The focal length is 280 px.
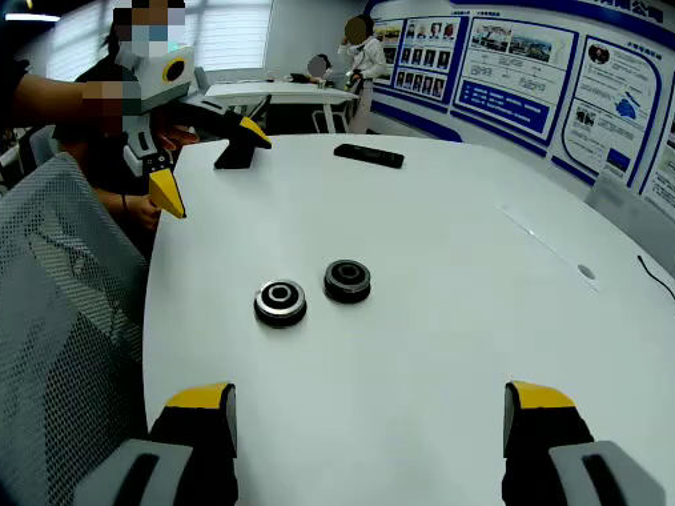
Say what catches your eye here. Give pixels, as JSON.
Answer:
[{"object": "mesh chair", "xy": [32, 326]}]

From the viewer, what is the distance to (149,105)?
0.680ft

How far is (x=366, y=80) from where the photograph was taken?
2069 mm

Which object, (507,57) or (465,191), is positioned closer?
(465,191)

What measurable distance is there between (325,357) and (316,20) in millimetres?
4708

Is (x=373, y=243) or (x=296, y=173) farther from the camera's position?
(x=296, y=173)

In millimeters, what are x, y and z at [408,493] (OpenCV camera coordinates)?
(38, 150, 123)

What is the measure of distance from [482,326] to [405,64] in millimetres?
3655

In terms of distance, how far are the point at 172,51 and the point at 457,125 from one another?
2915 millimetres

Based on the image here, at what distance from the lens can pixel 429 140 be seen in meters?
0.886

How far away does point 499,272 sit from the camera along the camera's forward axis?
0.320m

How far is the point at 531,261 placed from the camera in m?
0.350

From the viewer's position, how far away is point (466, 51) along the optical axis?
2.052m

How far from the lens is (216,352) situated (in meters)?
0.198

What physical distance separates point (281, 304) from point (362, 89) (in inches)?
90.51

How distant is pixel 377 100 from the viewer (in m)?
3.582

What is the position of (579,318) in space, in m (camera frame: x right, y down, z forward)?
(0.309, 0.086, 0.256)
